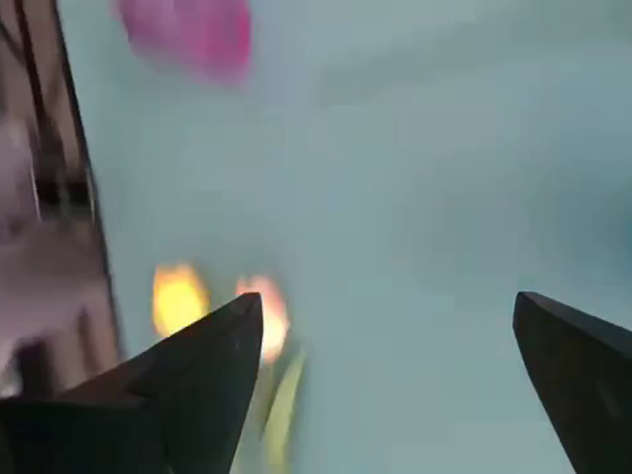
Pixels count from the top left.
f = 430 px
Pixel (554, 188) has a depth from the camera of 20 cm.
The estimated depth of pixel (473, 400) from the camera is 24 cm.
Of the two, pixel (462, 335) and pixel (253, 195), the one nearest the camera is pixel (462, 335).
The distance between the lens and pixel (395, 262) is 25 cm.
